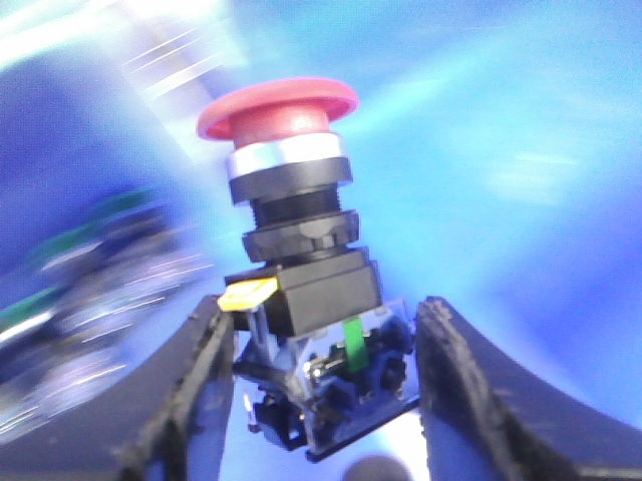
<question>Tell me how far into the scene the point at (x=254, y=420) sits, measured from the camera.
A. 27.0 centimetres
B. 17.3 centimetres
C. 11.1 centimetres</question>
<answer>C</answer>
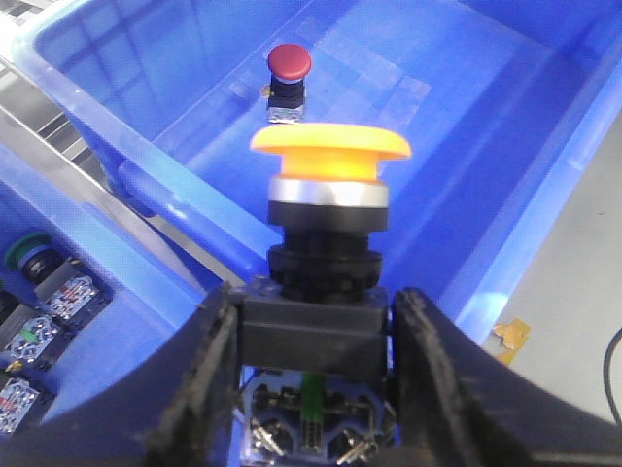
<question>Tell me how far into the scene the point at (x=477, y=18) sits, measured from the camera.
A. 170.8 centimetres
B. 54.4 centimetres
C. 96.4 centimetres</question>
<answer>B</answer>
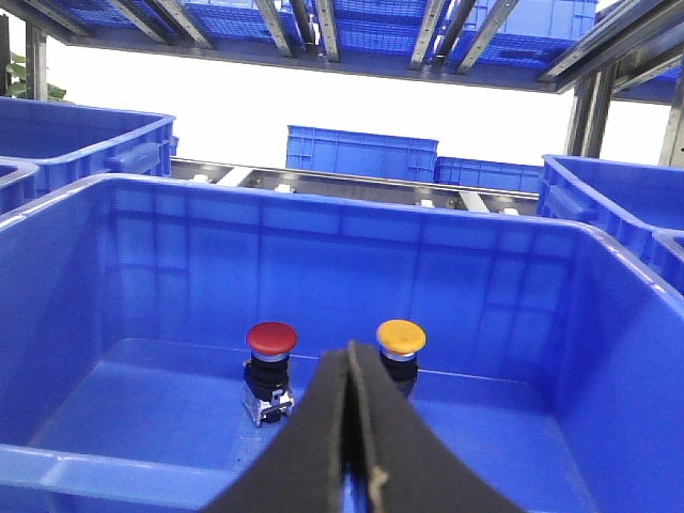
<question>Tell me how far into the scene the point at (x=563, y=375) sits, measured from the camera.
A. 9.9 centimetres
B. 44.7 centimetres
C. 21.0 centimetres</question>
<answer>B</answer>
